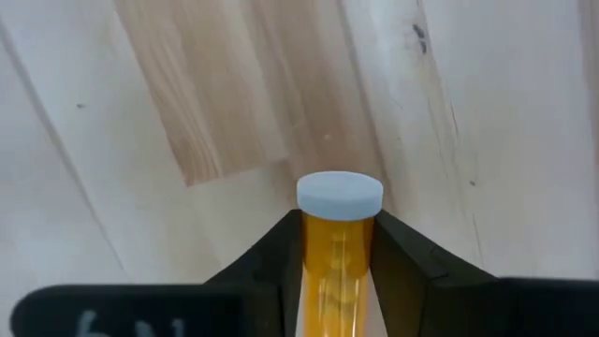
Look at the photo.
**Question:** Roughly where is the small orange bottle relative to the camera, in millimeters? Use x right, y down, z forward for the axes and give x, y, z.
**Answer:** (11, 27, 93)

